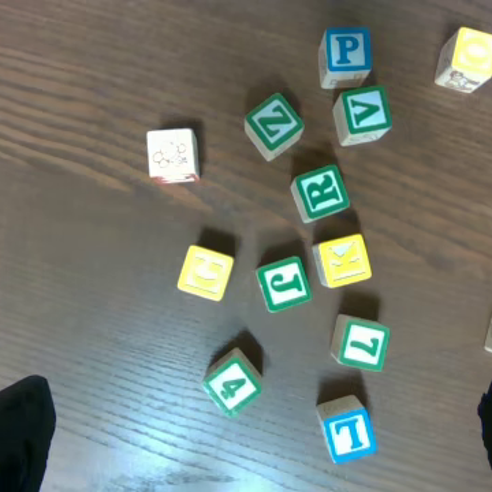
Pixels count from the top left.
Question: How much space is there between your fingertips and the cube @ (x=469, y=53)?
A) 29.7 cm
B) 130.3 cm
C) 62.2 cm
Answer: A

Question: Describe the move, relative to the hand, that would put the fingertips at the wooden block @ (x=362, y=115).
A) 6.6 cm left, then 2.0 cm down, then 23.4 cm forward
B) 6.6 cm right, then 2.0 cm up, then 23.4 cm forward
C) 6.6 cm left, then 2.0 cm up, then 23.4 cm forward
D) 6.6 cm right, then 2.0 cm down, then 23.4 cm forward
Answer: B

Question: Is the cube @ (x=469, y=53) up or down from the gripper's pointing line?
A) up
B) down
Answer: A

